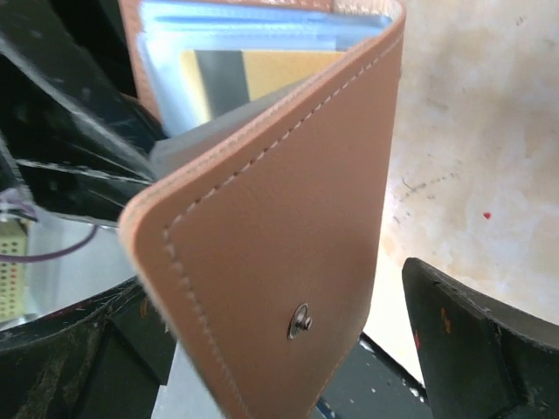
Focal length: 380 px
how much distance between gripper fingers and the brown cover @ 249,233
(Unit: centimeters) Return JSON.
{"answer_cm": 8.4}
